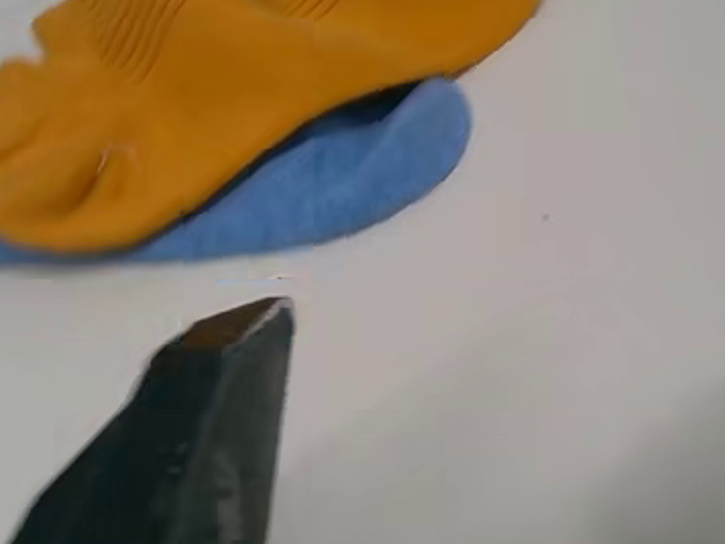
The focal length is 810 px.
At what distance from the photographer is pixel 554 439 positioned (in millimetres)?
137

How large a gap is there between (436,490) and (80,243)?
0.096 metres

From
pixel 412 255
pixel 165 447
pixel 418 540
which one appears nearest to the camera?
pixel 165 447

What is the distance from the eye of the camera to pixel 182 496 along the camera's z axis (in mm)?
61

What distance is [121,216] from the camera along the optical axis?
0.601 ft

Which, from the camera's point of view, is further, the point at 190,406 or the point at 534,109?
the point at 534,109

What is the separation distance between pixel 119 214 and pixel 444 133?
0.078 metres

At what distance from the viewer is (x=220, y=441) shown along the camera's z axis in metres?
0.069

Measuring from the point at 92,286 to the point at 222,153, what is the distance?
41 millimetres

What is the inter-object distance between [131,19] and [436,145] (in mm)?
80

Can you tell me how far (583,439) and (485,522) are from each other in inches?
0.87

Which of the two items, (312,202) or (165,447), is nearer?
(165,447)

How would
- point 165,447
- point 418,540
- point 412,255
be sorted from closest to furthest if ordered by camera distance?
point 165,447 < point 418,540 < point 412,255

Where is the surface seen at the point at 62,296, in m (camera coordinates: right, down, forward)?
(-0.065, 0.005, 0.184)

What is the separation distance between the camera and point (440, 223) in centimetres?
18.0

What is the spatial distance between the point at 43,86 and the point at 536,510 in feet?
0.519

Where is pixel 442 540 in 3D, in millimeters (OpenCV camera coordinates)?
(13, 43, 130)

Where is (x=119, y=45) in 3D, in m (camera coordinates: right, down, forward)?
(-0.059, -0.056, 0.202)

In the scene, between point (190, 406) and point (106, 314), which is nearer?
point (190, 406)

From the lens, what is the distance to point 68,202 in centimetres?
18.8

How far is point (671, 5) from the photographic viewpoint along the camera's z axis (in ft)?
0.748

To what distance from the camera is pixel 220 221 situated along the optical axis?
185mm

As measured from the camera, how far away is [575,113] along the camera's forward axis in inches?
7.84
